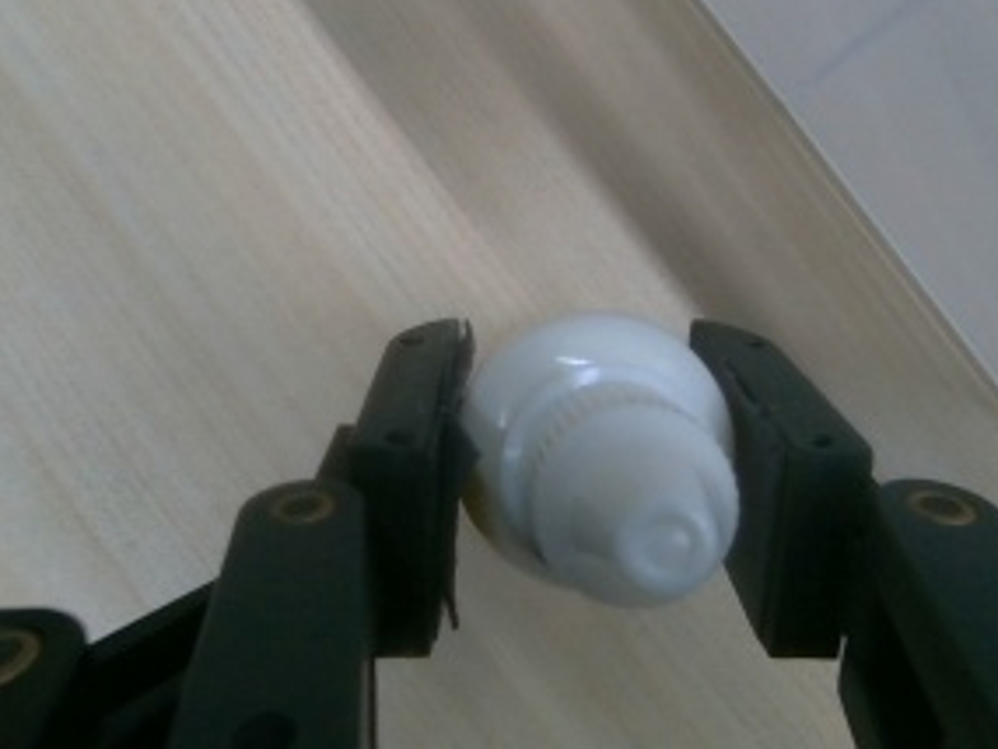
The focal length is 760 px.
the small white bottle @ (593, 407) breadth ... 0.027m
